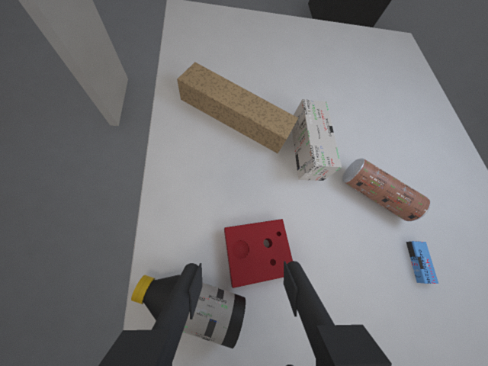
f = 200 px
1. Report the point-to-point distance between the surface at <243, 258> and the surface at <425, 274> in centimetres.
30.1
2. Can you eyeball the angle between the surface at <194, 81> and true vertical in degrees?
90
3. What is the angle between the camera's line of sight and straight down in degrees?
23
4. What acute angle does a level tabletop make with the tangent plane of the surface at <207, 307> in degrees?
16
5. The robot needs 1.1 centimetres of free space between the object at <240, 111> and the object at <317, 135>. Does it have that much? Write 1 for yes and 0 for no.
0
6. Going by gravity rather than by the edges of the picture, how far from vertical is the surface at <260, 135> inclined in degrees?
0
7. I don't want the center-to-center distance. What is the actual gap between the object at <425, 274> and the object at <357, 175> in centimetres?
3.3
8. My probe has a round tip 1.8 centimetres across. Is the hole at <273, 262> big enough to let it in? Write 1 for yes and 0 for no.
0
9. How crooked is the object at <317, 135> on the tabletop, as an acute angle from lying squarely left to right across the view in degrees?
89
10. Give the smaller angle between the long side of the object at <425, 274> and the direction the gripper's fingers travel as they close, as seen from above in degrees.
87
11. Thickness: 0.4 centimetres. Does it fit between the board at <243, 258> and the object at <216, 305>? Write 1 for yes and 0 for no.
1
